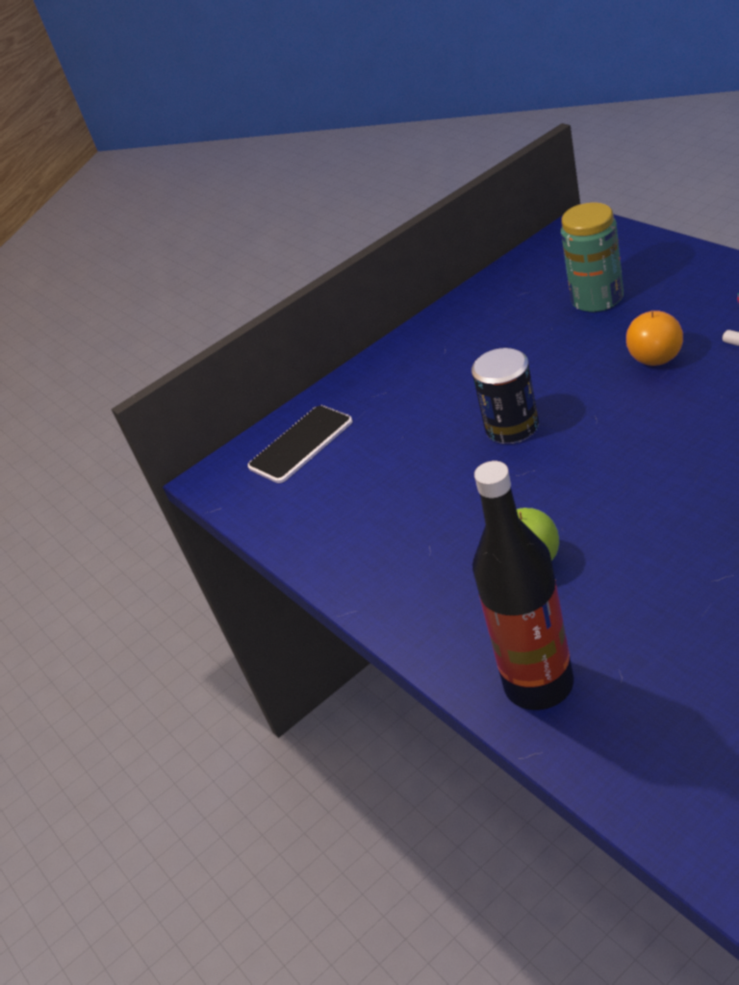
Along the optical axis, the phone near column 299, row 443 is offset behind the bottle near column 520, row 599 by 1.8 feet.
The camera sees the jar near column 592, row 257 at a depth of 5.2 feet.
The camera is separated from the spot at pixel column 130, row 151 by 14.3 feet.
